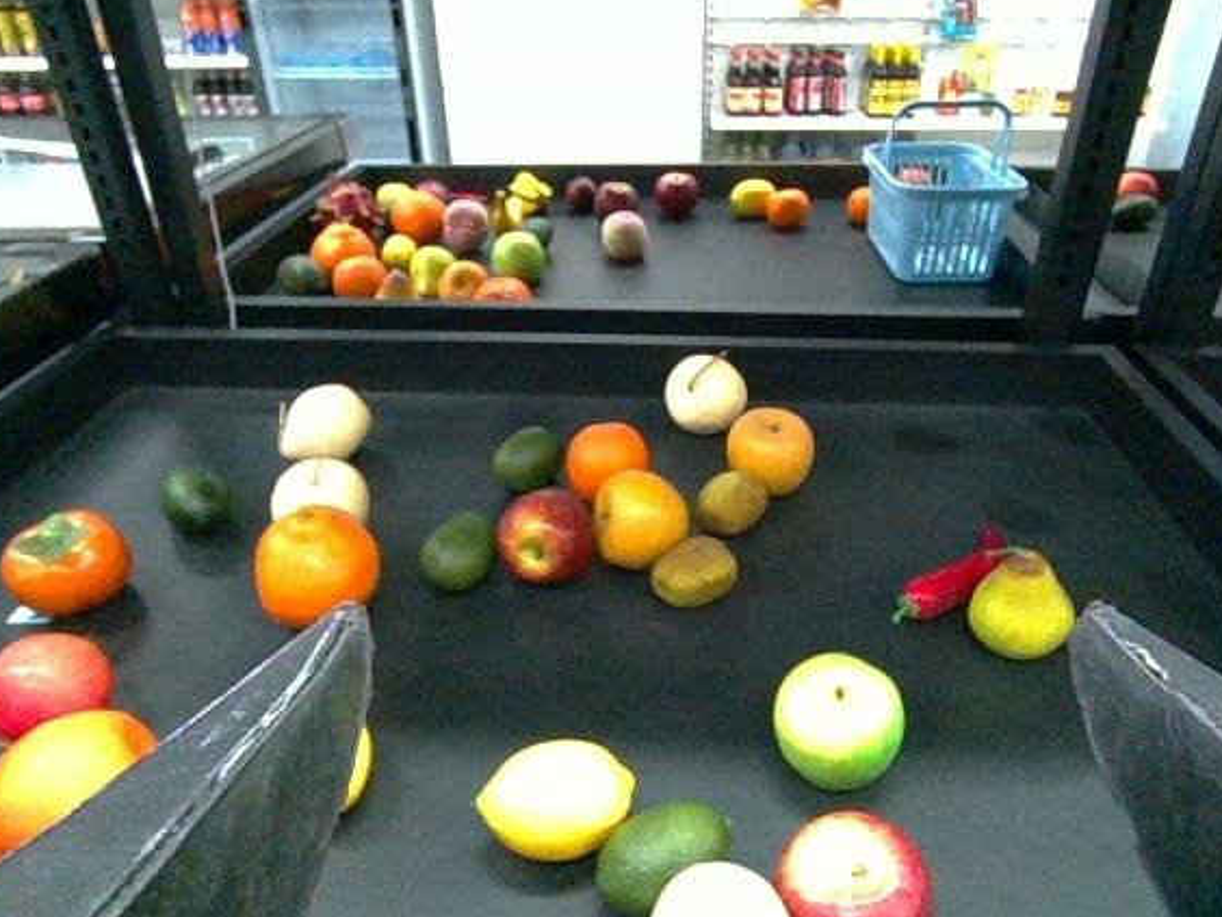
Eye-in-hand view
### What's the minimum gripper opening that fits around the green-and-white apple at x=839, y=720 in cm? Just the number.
8.4

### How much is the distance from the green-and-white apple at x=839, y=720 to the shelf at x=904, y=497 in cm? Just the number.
35.8

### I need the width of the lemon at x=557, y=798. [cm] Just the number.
7.9

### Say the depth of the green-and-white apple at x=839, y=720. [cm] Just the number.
53.8

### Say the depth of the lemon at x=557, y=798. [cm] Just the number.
50.2

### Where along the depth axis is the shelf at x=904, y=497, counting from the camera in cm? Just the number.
84.6

